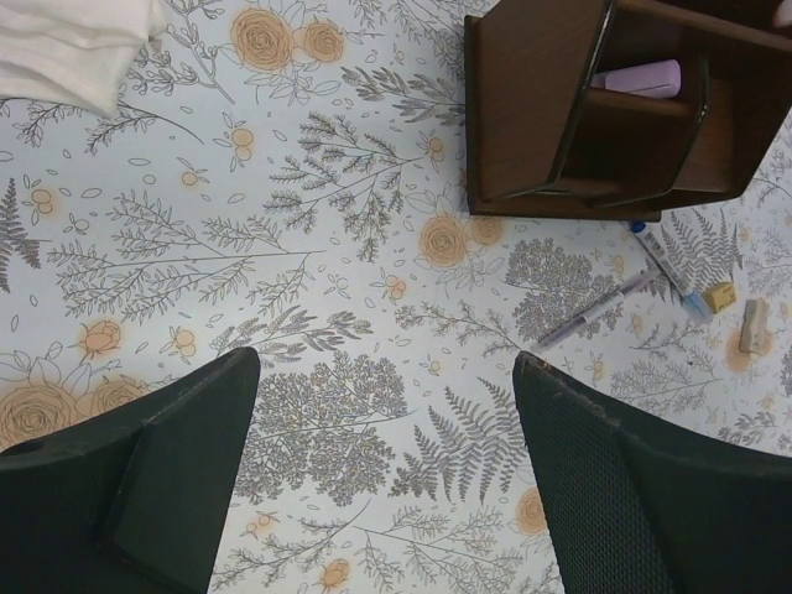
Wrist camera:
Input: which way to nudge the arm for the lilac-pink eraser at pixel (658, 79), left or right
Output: Right
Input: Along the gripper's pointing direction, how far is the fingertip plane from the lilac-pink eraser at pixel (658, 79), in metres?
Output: 0.224 m
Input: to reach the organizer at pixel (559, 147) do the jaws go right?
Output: Yes
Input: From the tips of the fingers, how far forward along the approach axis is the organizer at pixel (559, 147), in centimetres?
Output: 16.6 cm
